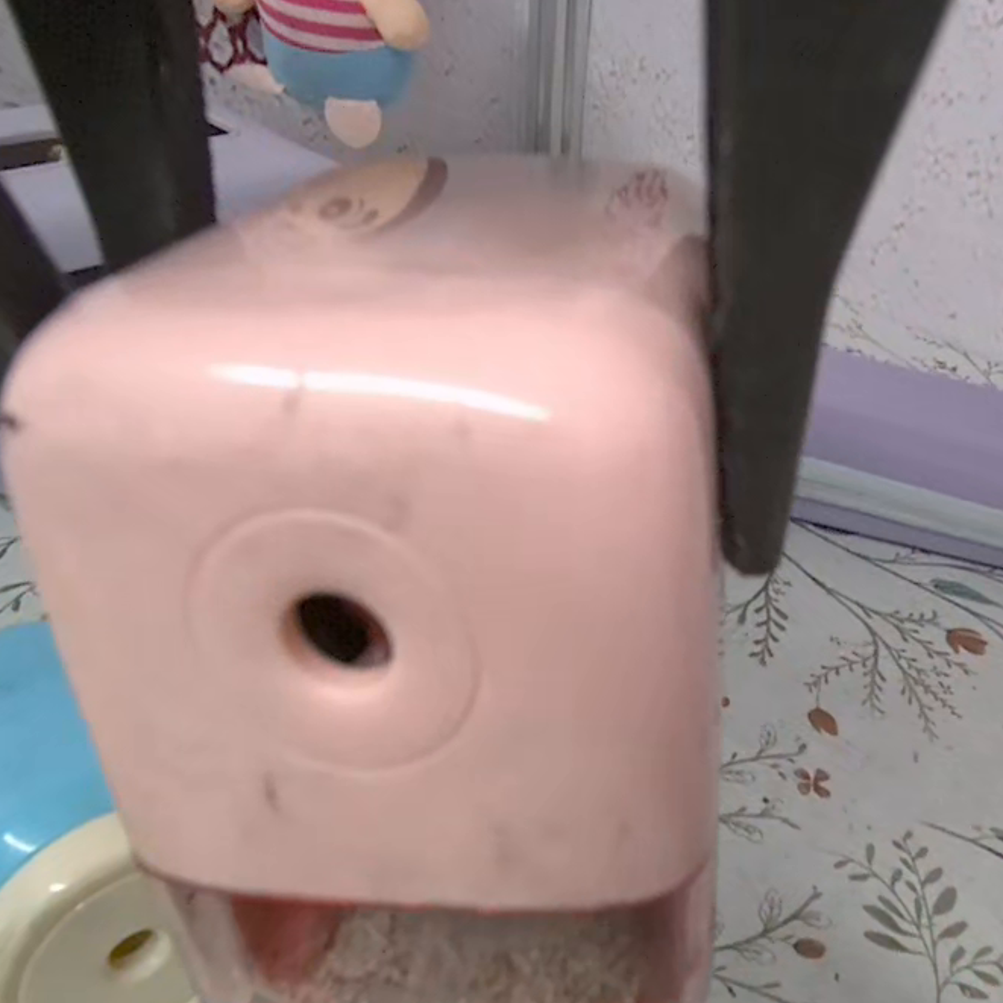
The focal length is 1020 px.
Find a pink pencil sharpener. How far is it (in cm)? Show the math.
Pixel: (363, 583)
Edges: (57, 647), (717, 622)
Size in pixels = √((717 - 57)² + (647 - 622)²) = 660 px
Actual size ≈ 5.1 cm
Depth = focal length × actual size / size in pixels = 1020 × 5.1 / 660 = 7.9 cm
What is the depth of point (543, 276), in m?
0.074
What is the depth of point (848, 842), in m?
0.297
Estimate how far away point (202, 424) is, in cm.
6.9
